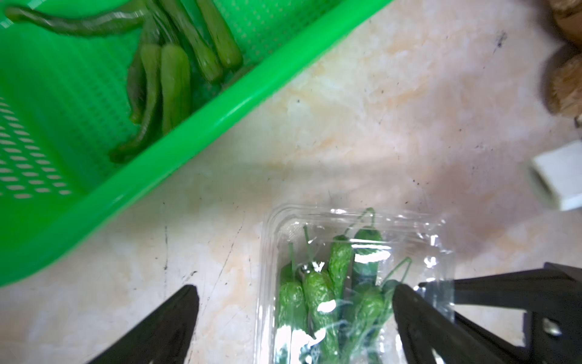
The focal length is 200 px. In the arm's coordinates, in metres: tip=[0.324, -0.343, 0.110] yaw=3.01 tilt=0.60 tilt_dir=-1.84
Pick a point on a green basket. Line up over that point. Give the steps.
Green basket: pixel (65, 122)
Going straight down, the gripper lands at: (284, 250)
Error right in the picture ≈ -0.202 m
Error up in the picture ≈ 0.111 m
Picture right, in the arm's axes = (cos(yaw), sin(yaw)) = (cos(3.01), sin(3.01)) = (-0.991, 0.131)
Picture up, in the arm's axes = (-sin(yaw), cos(yaw)) = (-0.131, -0.991)
Move = error right * picture right + error up * picture up = -0.202 * (-0.991, 0.131) + 0.111 * (-0.131, -0.991) = (0.186, -0.136) m
Target = tip + move = (0.324, -0.343) + (0.186, -0.136) = (0.510, -0.479) m
Length of the move = sqrt(0.186^2 + (-0.136)^2) = 0.230 m
Lined up already (within 0.02 m)? 0.230 >= 0.02, so no
